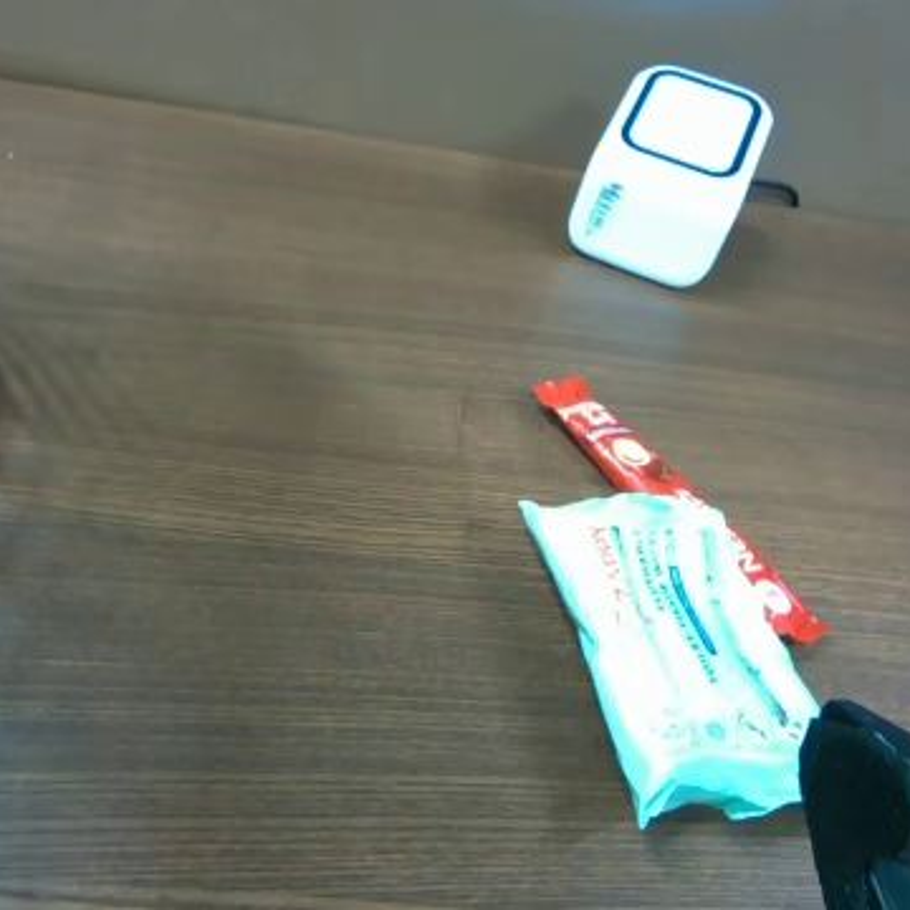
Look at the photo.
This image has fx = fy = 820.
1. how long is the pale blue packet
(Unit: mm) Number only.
116
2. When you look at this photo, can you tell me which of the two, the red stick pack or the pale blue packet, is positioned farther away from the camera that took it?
red stick pack
